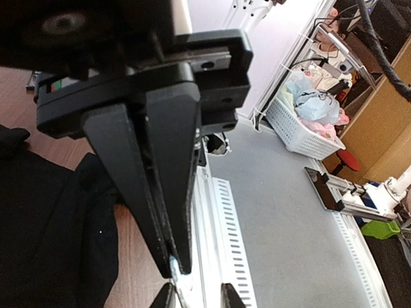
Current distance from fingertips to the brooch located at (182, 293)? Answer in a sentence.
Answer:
The brooch located at (182, 293) is located 7 millimeters from the end effector's fingertips.
